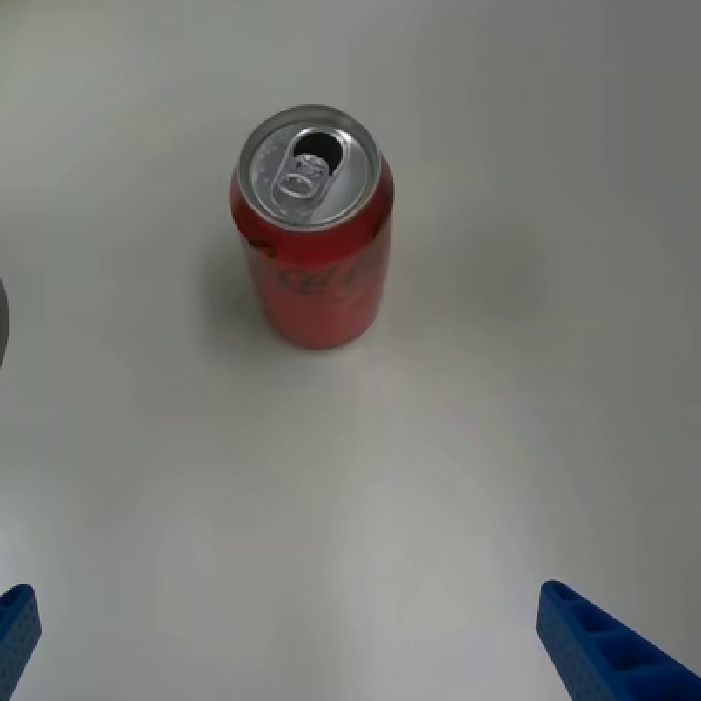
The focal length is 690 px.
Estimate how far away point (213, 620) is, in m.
0.337
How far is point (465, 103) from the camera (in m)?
0.403
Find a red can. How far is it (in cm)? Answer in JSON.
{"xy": [312, 209], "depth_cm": 25.4}
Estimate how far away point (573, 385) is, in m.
0.352
